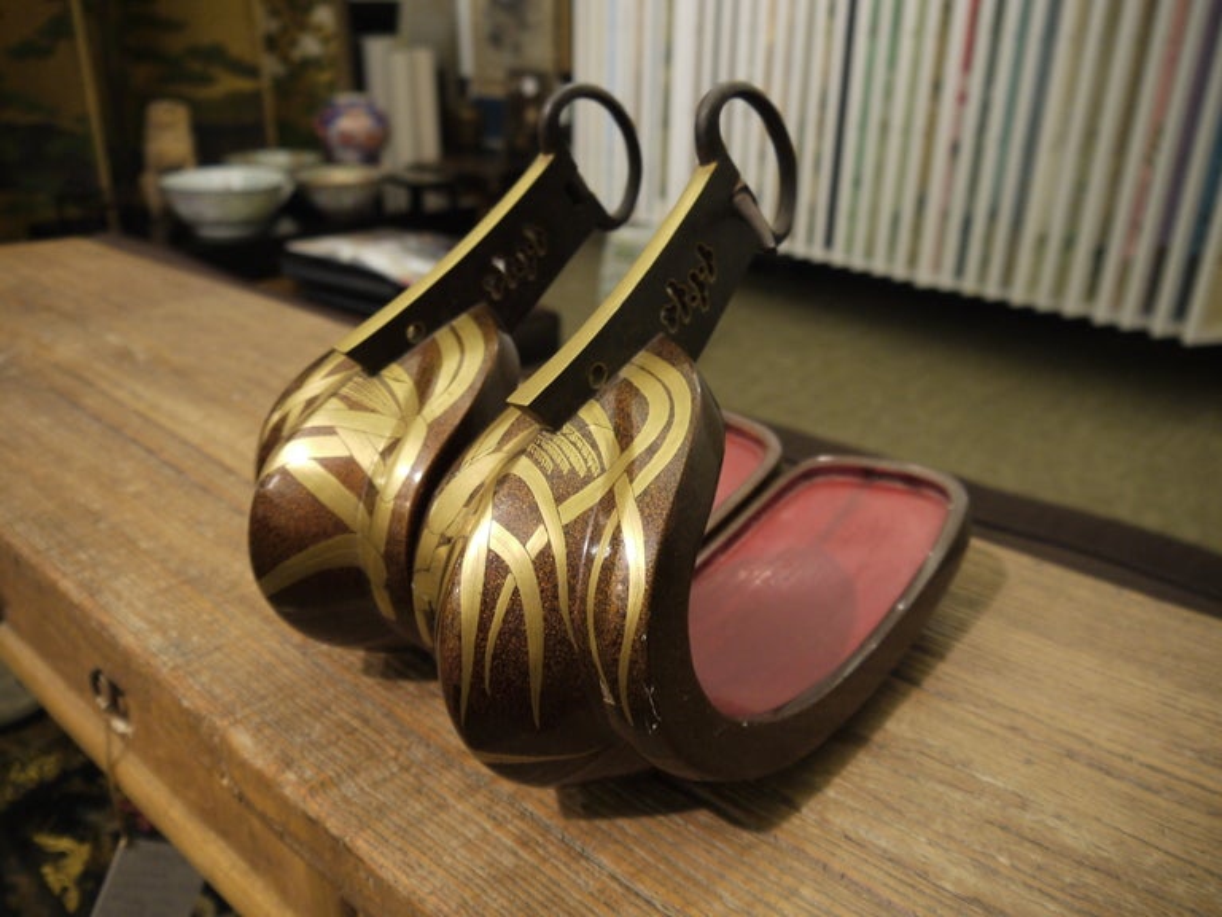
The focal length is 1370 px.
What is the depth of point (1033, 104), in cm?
135.0
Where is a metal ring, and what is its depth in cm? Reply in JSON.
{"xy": [775, 134], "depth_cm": 55.9}
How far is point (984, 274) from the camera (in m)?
1.449
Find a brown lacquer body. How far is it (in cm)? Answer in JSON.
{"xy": [634, 553], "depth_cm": 50.5}
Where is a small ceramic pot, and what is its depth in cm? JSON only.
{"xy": [352, 128], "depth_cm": 186.6}
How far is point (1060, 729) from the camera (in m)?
0.576
